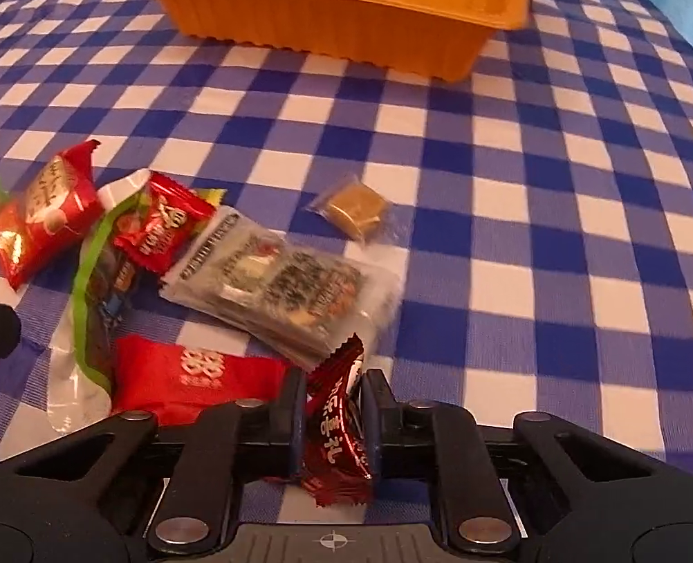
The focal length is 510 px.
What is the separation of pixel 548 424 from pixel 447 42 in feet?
0.838

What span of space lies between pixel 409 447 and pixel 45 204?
0.196 metres

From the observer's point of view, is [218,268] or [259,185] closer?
[218,268]

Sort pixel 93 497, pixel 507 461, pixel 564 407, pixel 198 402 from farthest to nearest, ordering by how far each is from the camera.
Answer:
pixel 564 407 > pixel 198 402 > pixel 507 461 > pixel 93 497

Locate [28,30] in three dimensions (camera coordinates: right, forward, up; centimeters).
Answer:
(-30.1, 37.7, 23.4)

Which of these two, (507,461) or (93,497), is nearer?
(93,497)

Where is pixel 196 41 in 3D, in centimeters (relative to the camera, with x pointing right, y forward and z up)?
(-11.2, 34.6, 17.9)

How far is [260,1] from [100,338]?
238 millimetres

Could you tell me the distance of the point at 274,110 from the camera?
0.952ft

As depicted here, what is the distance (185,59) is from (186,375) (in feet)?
0.850

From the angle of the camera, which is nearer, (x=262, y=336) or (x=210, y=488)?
(x=210, y=488)

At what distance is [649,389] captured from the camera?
0.184m

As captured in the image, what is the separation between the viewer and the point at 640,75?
33.7 centimetres

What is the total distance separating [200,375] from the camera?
161mm

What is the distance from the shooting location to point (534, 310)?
0.209 meters

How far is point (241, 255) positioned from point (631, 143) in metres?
0.248

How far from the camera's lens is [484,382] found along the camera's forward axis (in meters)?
0.189

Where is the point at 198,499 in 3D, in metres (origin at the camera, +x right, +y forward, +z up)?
(-0.020, 0.065, -0.030)

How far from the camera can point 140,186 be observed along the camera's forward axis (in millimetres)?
212

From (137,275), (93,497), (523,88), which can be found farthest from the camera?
(523,88)

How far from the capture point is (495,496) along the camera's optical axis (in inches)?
2.57

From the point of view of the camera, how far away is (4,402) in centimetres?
17.5
